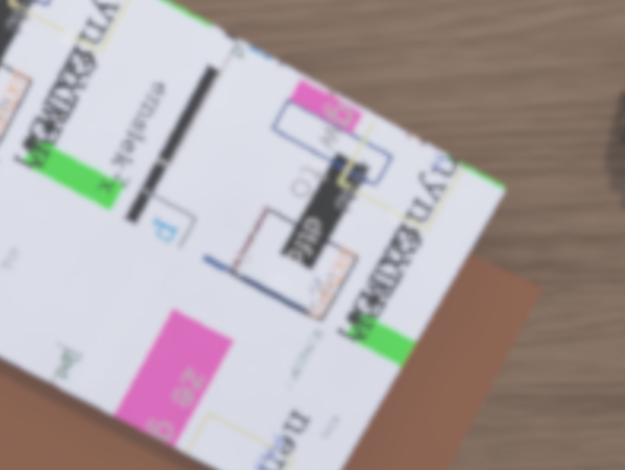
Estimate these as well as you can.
Q: How far from the camera would you say the book at pixel (153, 214) is? Reply in plain English.
A: Looking through the camera, the book at pixel (153, 214) is about 39.0cm away.
Q: Find the depth of point (534, 20). Reply in plain English.
A: Point (534, 20) is at a depth of 40.3cm.
Q: Tell me the distance between the book at pixel (153, 214) and point (534, 20). Reply in plain English.
A: Point (534, 20) lies at a distance from the book at pixel (153, 214) of about 12.8cm.
Q: How far away from the viewer does point (106, 201) sit? Reply in plain English.
A: In this image, the depth of point (106, 201) is roughly 38.7cm.
Q: How far do you reckon point (106, 201) is from point (401, 163)? Reply in plain English.
A: Taking depth into account, point (106, 201) and point (401, 163) are 8.8cm apart.
Q: Could you estimate how far point (258, 239) is from the camera? Reply in plain English.
A: The distance between the lens and point (258, 239) is 39.4cm.
